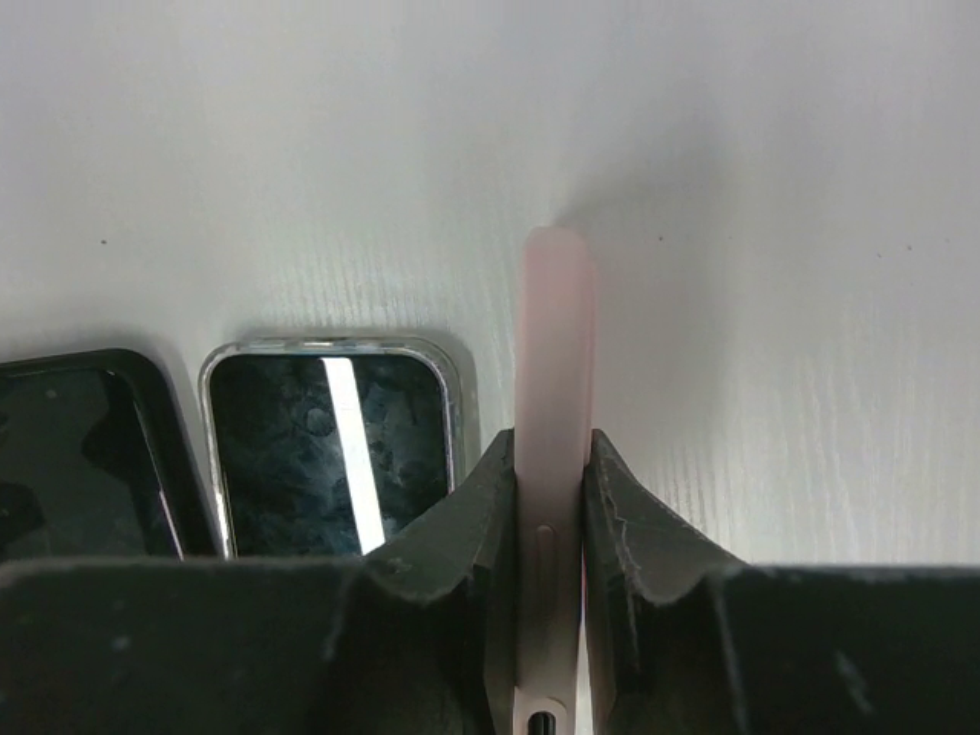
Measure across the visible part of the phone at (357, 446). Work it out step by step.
Physical span ≈ 7.5 cm
Edge pixels: (209, 449), (460, 445)
Span in the image = sqrt((460 - 209)^2 + (449 - 445)^2) = 251 px
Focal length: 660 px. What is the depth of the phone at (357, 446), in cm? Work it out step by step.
Distance = focal length * physical span / span in the image = 660 * 7.5 / 251 = 19.7 cm
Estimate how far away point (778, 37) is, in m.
0.16
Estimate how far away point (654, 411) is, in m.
0.19
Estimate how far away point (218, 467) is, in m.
0.19
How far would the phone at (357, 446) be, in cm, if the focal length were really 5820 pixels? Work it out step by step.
Distance = focal length * physical span / span in the image = 5820 * 7.5 / 251 = 173.9 cm
